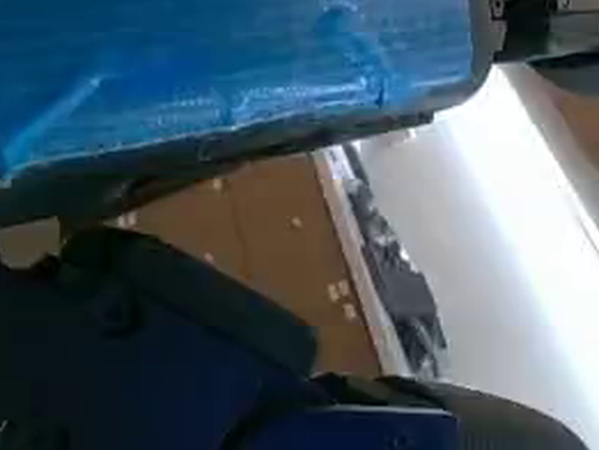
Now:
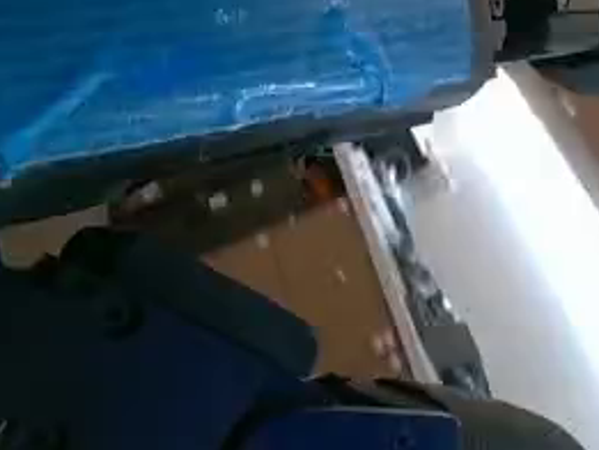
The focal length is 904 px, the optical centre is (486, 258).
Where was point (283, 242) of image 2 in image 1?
[239, 189]
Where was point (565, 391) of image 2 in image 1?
[519, 342]
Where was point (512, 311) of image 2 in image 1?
[470, 263]
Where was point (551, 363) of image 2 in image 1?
[507, 317]
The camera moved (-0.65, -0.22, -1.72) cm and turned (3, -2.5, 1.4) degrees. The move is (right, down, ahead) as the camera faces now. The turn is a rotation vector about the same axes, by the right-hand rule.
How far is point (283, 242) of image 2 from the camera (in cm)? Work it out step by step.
Same point in image 1: (239, 189)
Lens distortion: small
Without the rotation = (239, 189) rotated by (-3, 2.5, -1.4) degrees = (280, 242)
Disparity in x = 280 - 283 = -3 px, too small to triangulate
Estimated depth ≈ 252.7 cm
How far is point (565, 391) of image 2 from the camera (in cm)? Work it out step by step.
Same point in image 1: (519, 342)
Lens distortion: small
Without the rotation = (519, 342) rotated by (-3, 2.5, -1.4) degrees = (562, 389)
Disparity in x = 562 - 565 = -3 px, too small to triangulate
Estimated depth ≈ 233.0 cm
